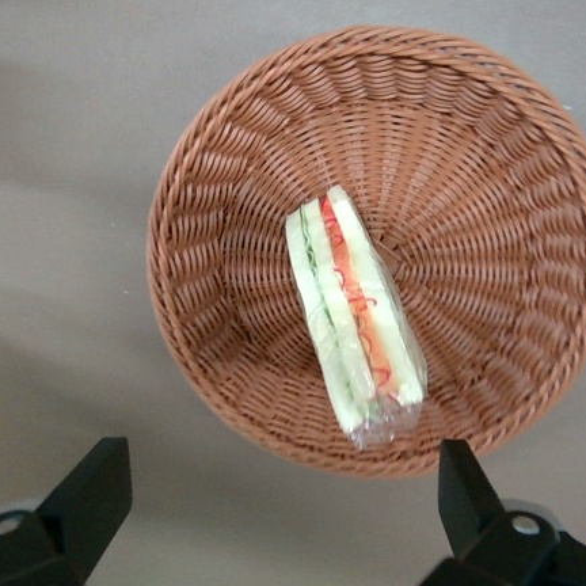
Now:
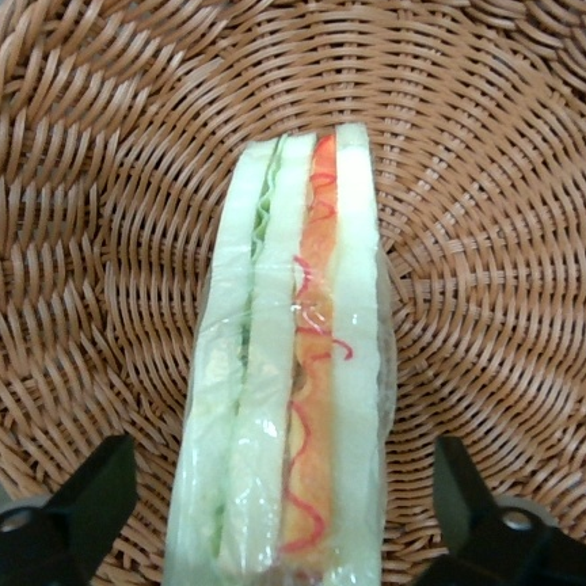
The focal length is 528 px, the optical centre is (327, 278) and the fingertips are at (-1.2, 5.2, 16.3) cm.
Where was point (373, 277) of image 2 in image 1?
[374, 264]
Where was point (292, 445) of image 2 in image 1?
[366, 349]
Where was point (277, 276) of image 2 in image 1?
[330, 281]
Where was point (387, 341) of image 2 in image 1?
[391, 290]
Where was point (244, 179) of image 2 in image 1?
[293, 237]
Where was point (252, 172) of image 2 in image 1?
[295, 233]
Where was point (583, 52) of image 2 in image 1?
[487, 124]
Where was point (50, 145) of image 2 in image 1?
[203, 196]
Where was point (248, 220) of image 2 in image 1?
[305, 259]
